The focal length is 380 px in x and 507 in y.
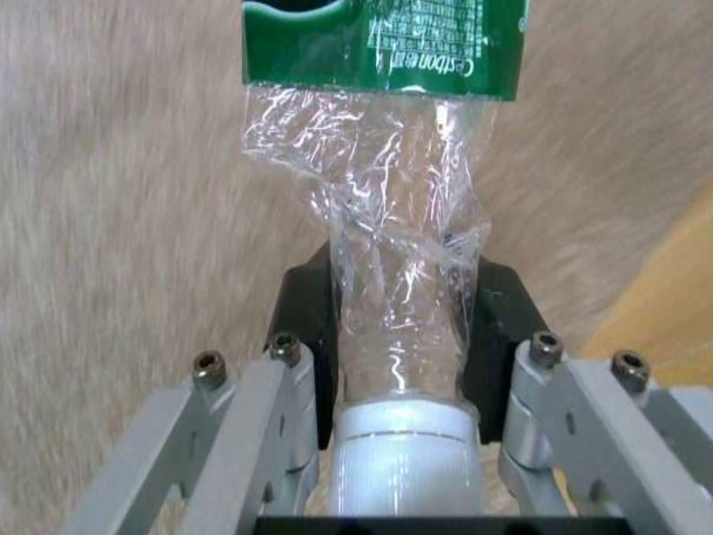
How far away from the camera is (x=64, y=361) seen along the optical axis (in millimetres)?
192

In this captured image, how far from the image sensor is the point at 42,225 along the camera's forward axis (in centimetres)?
21.4

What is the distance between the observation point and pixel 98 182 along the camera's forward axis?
0.226m

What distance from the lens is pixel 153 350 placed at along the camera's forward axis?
19.9 centimetres

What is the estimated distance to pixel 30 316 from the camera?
198mm

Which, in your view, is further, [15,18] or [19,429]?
[15,18]

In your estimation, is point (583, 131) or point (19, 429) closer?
point (19, 429)

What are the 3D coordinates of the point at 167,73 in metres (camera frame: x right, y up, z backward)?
(-0.128, 0.098, -0.256)

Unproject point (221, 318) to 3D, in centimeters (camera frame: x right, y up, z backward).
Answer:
(-7.3, -2.1, -20.6)

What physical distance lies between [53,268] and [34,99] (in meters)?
0.094

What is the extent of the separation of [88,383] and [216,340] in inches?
2.49

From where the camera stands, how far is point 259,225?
0.740ft

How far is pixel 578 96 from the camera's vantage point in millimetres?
281

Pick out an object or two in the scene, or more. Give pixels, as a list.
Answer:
- crumpled clear plastic bottle (398, 222)

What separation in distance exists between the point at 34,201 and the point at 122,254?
59mm

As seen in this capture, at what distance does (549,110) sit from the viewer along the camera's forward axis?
0.274 metres

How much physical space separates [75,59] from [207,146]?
0.346 ft
